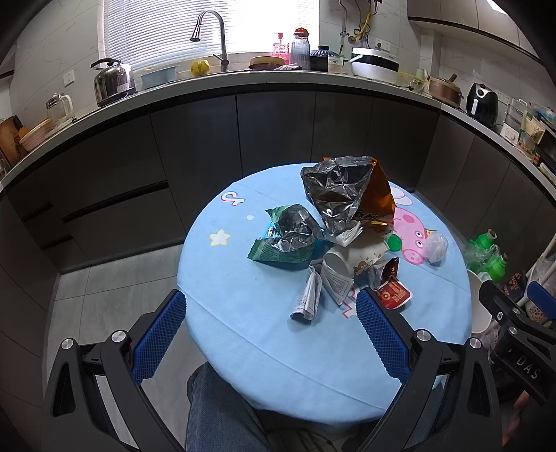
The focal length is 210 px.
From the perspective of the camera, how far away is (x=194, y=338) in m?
0.25

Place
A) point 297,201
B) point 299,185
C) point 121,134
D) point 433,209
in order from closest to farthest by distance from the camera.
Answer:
1. point 297,201
2. point 299,185
3. point 121,134
4. point 433,209

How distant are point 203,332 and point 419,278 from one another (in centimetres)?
35.2

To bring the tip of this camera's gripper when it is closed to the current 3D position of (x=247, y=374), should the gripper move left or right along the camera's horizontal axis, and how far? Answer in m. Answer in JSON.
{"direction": "left", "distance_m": 0.030}

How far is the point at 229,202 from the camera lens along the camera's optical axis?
44.2cm

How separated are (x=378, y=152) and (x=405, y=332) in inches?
50.61

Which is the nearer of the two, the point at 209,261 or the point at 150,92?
the point at 209,261

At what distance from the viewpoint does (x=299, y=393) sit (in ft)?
0.64

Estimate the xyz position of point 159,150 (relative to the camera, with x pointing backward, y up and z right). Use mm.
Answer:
(-735, 342, -461)

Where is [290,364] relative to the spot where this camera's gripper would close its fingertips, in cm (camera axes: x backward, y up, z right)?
(-9.1, -12.2, 2.2)

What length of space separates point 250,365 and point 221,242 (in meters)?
0.21

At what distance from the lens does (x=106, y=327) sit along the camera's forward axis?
75.1cm

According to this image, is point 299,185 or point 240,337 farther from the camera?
point 299,185

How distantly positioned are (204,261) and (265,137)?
699mm

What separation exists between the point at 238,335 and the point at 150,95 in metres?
0.82

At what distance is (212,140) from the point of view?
791mm

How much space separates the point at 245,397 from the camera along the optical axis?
0.660 feet

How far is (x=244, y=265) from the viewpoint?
0.33 m

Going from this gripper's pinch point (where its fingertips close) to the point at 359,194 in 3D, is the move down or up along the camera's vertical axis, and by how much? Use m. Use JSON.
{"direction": "up", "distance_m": 0.081}

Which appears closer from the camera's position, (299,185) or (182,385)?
(299,185)

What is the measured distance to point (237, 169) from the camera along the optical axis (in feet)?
3.03

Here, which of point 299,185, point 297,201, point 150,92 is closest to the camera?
point 297,201

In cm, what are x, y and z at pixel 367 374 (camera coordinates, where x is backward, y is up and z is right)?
(-20.4, -17.5, 11.8)

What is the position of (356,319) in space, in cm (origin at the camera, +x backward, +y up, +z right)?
(-26.3, -11.8, 11.6)

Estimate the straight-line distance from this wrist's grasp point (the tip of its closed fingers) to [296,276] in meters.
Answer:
0.19

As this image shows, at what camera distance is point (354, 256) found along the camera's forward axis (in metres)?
0.28

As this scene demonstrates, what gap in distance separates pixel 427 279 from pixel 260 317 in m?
0.29
